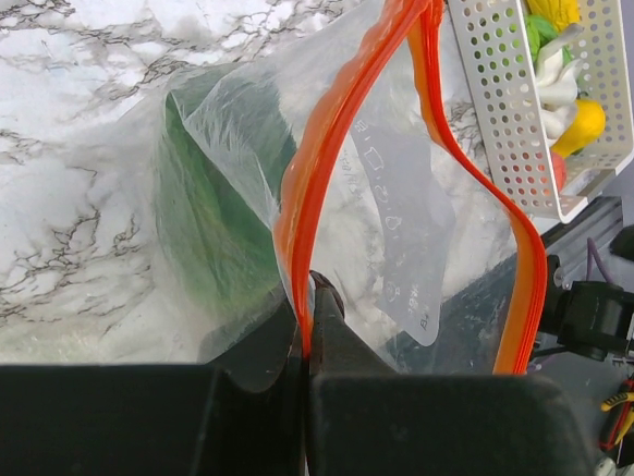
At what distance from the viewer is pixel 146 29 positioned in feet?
0.997

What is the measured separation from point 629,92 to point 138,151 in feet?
1.932

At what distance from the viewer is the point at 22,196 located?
0.273m

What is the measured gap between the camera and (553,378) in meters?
0.653

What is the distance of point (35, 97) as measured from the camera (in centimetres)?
27.3

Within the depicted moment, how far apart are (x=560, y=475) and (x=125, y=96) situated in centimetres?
33.1

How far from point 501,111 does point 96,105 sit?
1.316 ft

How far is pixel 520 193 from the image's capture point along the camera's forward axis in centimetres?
50.5

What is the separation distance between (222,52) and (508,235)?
0.419m

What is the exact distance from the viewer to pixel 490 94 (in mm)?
472

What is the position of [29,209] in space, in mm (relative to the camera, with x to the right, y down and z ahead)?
(-184, -18, 276)

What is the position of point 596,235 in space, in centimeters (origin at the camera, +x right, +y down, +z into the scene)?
(46.9, -0.4, 69.6)

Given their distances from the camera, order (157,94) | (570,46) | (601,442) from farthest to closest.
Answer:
(601,442)
(570,46)
(157,94)

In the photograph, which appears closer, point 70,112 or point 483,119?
point 70,112

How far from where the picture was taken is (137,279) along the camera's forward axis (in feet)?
1.034

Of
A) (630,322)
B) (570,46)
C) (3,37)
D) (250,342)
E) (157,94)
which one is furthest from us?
(570,46)

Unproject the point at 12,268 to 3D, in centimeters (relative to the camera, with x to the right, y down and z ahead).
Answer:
(-19.3, 1.9, 27.4)

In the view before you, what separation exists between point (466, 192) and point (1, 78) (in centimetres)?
44.4

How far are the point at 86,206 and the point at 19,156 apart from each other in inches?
1.88

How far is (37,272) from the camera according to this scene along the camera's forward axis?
281 millimetres

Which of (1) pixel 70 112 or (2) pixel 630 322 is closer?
(1) pixel 70 112

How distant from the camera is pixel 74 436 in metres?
0.031

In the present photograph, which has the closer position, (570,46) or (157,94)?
(157,94)
